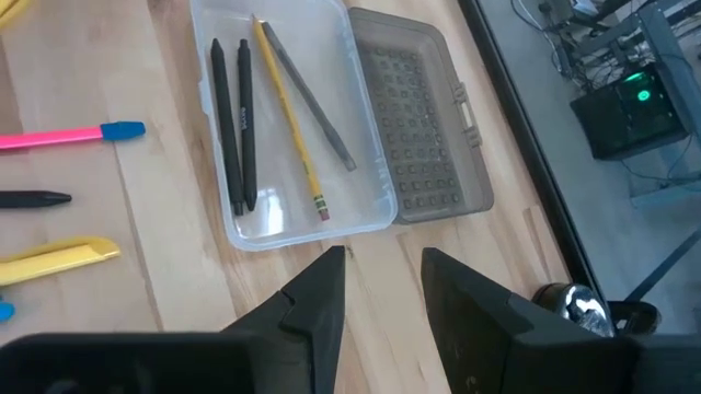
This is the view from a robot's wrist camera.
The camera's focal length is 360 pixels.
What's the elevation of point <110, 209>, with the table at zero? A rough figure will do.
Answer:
0 cm
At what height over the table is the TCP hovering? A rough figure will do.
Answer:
17 cm
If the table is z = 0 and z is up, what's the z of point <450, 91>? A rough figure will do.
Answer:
2 cm
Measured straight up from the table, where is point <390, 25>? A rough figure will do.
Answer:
2 cm
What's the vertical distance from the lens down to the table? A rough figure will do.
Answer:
26 cm
